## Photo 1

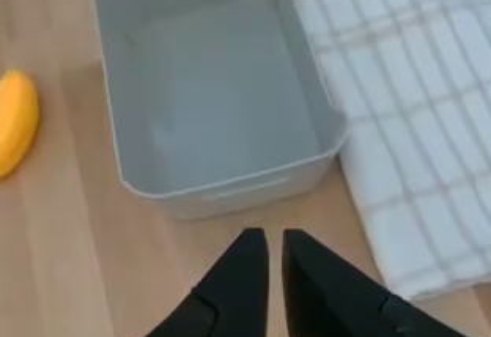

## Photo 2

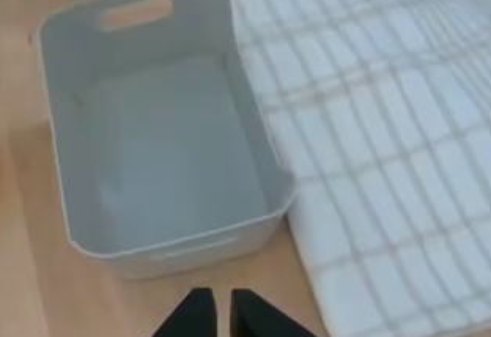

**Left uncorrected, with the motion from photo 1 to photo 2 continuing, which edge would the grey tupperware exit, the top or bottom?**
bottom

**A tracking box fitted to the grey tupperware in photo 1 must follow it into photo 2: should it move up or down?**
down

